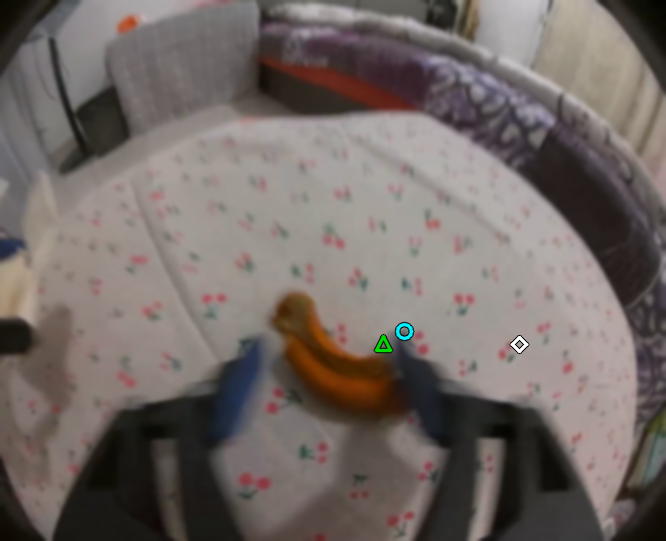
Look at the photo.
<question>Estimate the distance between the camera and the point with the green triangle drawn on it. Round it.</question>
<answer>Its depth is about 13 cm.</answer>
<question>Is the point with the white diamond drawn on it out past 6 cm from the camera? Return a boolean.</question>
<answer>True</answer>
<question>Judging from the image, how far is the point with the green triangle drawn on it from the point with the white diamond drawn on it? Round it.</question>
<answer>Approximately 10 cm.</answer>
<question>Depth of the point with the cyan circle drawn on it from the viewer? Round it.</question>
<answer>Looks like 13 cm.</answer>
